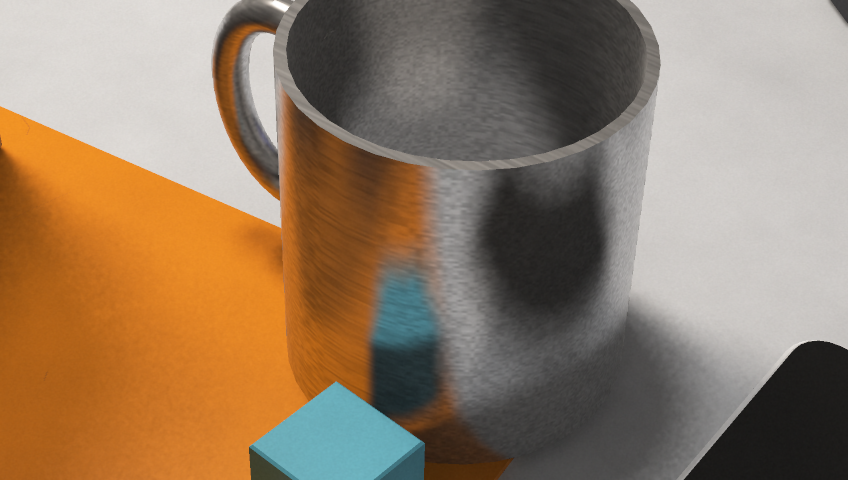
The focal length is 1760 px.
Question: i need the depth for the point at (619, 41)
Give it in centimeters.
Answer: around 42.8 cm

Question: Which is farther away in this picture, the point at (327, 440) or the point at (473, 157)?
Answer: the point at (473, 157)

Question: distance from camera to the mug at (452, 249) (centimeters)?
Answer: around 39.0 cm

